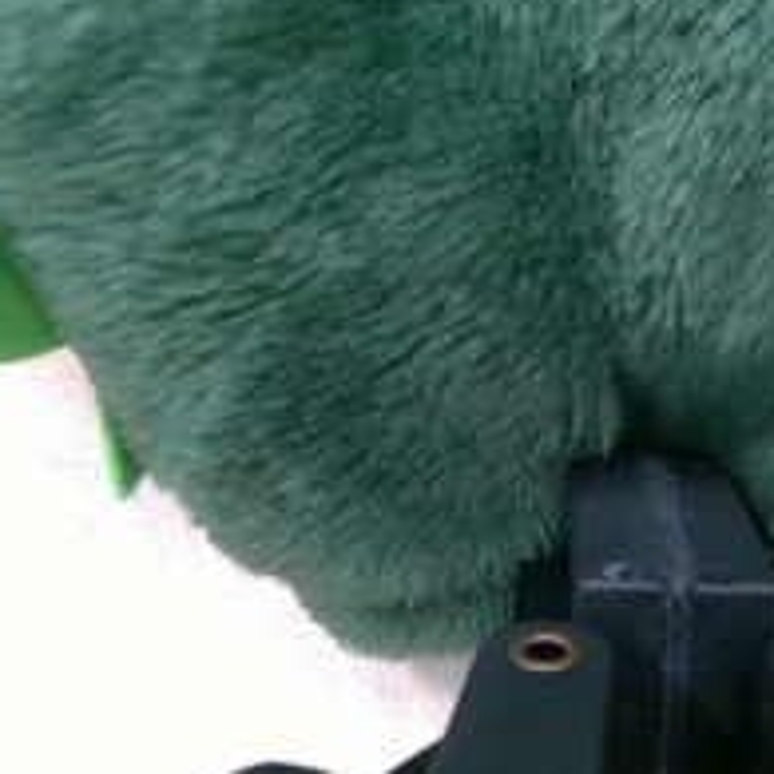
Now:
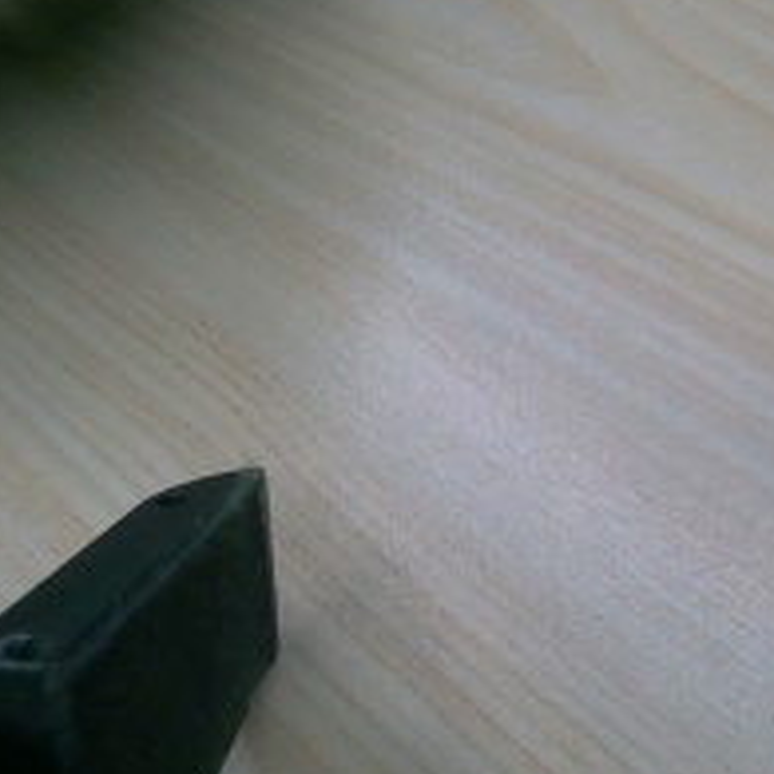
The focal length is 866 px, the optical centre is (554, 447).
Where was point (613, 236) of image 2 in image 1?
out of view
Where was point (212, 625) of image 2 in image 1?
on the gripper
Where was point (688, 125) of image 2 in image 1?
out of view
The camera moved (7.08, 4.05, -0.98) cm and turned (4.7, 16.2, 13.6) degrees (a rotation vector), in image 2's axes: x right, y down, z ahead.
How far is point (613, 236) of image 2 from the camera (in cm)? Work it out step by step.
Match in image 1: out of view, so can't triangulate
Depth ≈ 13.1 cm
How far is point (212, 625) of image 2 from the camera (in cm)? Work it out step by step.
Match in image 1: it moves with the camera, so can't triangulate
Depth ≈ 7.3 cm
